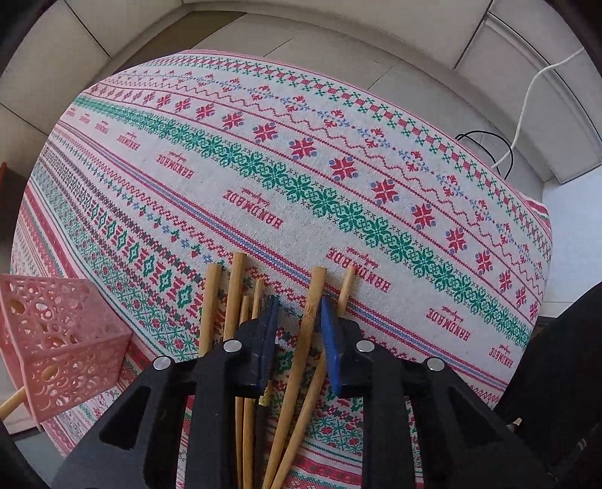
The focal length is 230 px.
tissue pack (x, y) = not in frame
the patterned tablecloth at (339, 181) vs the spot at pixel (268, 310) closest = the spot at pixel (268, 310)
